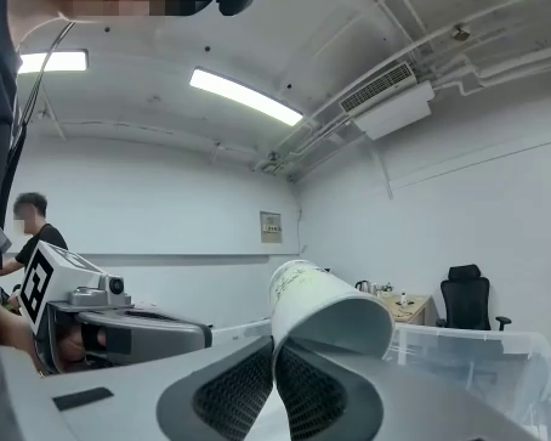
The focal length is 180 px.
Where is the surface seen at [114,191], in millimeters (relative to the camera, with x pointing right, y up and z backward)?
(-2016, 416, -1891)

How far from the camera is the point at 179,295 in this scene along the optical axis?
2091 millimetres

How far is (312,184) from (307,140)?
92.4 cm

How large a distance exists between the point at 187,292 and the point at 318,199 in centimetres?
255.3

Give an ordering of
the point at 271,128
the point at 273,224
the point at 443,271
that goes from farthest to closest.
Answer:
the point at 273,224 → the point at 271,128 → the point at 443,271

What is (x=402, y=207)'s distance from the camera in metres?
2.085

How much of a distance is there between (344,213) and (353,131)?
129.3cm

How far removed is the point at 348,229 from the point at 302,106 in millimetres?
1903

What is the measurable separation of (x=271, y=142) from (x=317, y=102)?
94.9 cm

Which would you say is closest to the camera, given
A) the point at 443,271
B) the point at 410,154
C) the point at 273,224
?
the point at 443,271

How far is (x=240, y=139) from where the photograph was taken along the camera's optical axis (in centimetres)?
264.7

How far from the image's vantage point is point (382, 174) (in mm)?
2331

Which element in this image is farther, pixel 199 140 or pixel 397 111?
pixel 199 140

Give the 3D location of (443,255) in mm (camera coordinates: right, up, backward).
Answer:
(1902, -349, -1608)

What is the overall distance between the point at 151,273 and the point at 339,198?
2.914 meters

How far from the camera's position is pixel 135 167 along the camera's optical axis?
6.861 ft

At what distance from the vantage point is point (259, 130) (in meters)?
2.652

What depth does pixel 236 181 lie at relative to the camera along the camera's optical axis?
2925 millimetres

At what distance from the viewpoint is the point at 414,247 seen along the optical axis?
74.79 inches

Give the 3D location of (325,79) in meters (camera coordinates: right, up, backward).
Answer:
(0.618, 1.788, -2.007)

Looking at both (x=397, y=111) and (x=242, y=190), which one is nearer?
(x=397, y=111)

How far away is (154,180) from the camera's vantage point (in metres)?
2.213
